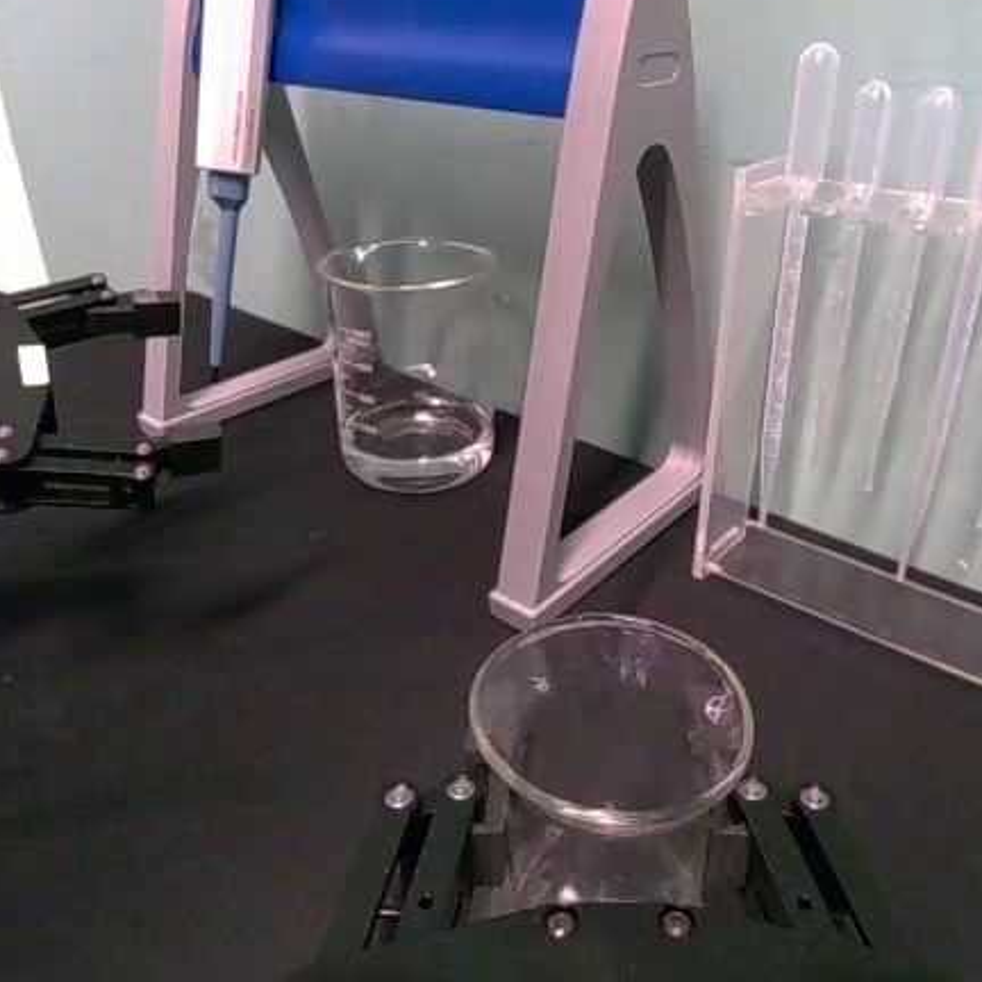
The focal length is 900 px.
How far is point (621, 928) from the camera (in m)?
0.101
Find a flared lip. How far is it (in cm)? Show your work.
Location: (485, 260)
Endpoints: (317, 264), (494, 264)
Span in pixels = 494 - 317 = 177 px
True span ≈ 9.1 cm
Distance = focal length * true span / span in pixels = 900 * 9.1 / 177 = 46.3 cm
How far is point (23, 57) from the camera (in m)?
0.820
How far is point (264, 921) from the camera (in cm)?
26.2
